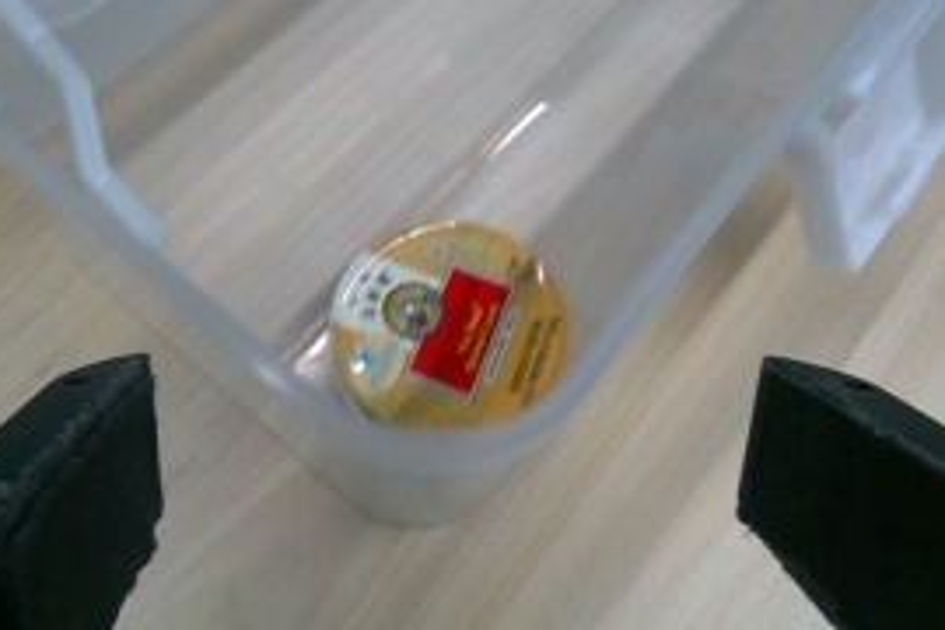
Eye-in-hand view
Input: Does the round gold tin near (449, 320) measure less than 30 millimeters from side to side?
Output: no
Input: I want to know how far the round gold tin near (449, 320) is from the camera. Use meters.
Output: 0.218
